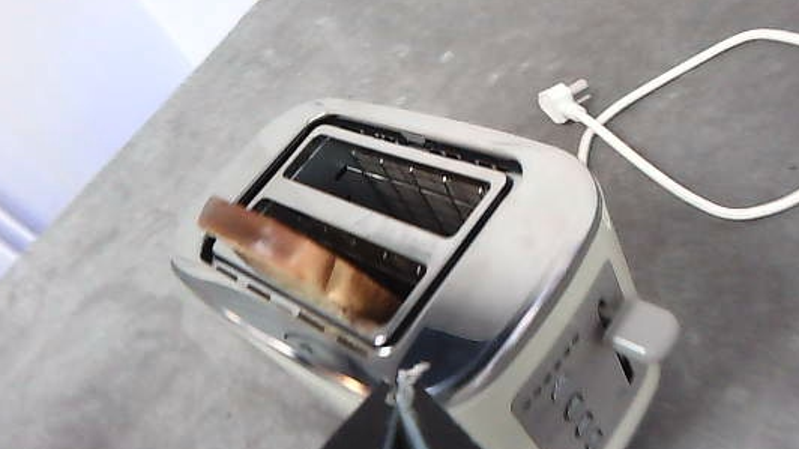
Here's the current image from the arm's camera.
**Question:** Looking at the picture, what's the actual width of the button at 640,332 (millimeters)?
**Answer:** Around 27 mm

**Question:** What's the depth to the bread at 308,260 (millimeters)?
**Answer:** Around 295 mm

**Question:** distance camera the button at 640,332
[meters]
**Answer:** Around 0.295 m

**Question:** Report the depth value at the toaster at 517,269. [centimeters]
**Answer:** Around 28.4 cm

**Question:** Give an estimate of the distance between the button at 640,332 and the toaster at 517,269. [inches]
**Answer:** Around 2.5 in

